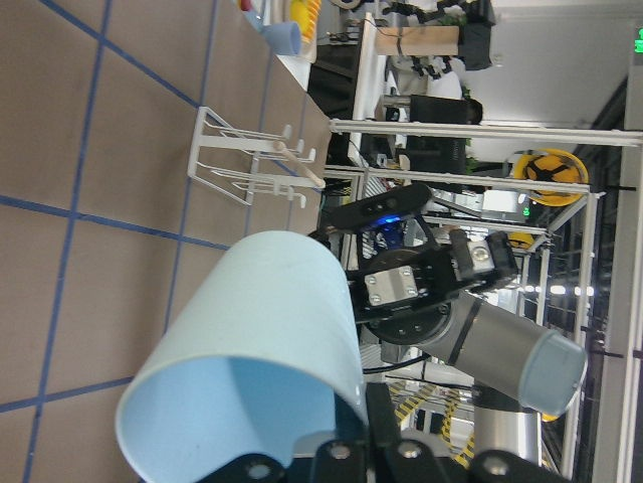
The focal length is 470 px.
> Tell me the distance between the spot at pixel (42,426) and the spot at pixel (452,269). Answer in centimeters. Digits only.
58.3
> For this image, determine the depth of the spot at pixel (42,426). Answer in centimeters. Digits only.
60.4
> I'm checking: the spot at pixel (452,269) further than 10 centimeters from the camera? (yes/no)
Yes
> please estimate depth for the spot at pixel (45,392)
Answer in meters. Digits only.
0.603
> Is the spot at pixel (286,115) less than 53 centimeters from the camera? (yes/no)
No
